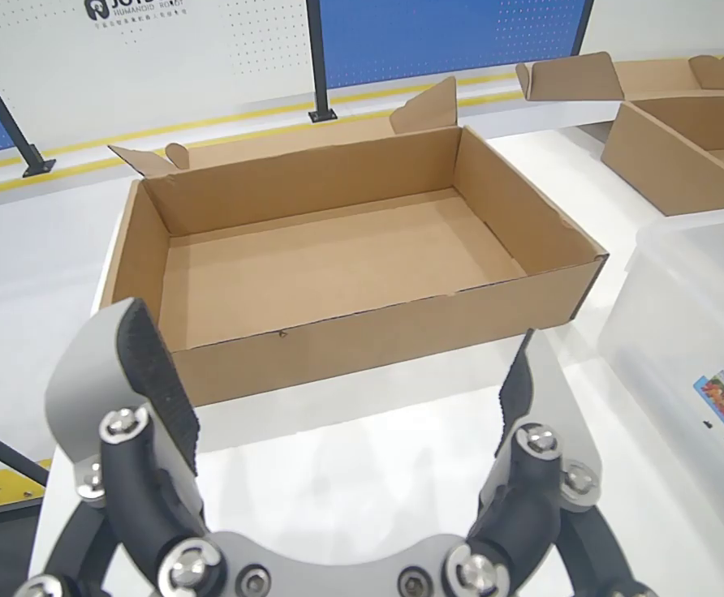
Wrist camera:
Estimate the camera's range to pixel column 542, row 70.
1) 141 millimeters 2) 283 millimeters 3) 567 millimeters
3) 567 millimeters
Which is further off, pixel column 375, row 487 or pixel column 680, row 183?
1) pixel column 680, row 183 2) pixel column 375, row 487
1) pixel column 680, row 183
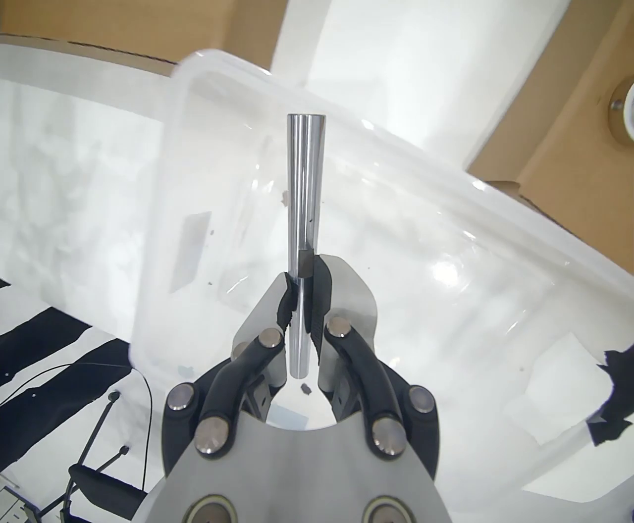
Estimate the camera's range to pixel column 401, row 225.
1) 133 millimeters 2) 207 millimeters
2) 207 millimeters
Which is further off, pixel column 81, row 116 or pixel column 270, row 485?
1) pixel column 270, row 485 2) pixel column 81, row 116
2) pixel column 81, row 116
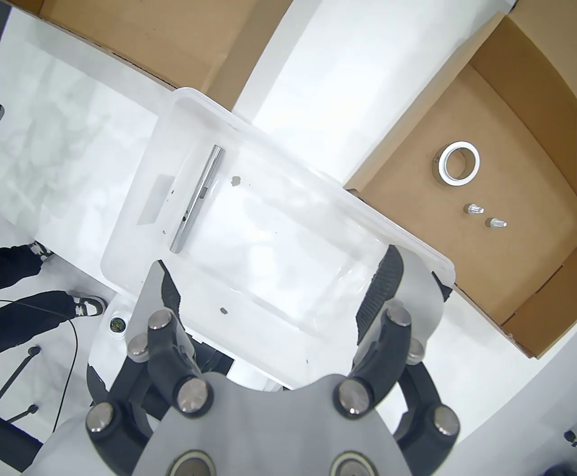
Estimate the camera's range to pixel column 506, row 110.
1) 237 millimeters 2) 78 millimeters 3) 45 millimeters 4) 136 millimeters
1) 237 millimeters
